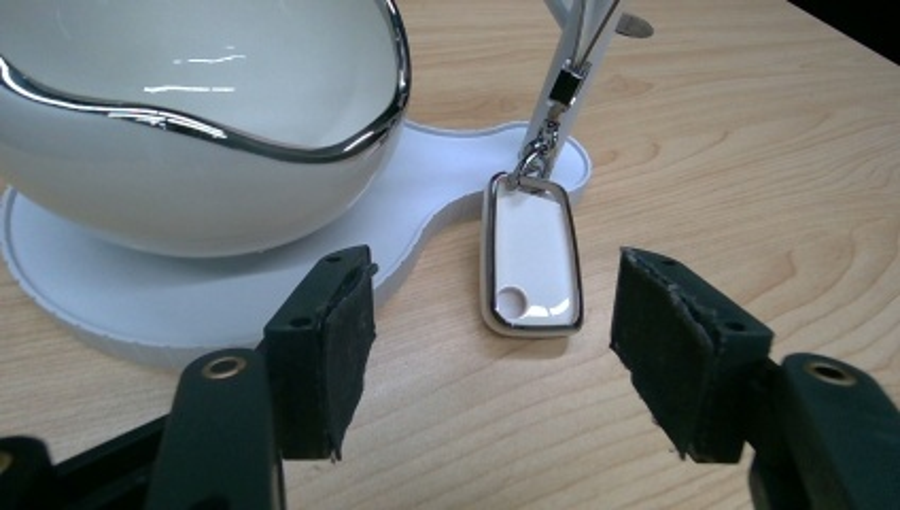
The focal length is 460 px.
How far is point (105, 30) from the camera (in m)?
0.160
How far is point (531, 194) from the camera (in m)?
0.198
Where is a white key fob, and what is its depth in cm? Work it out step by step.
Position in the image: (533, 307)
Endpoints: (532, 177), (532, 336)
Size in the image = 336 - 177 = 159 px
True size ~ 6.8 cm
Depth = focal length * true size / size in the image = 460 * 6.8 / 159 = 19.7 cm
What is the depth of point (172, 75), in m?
0.178
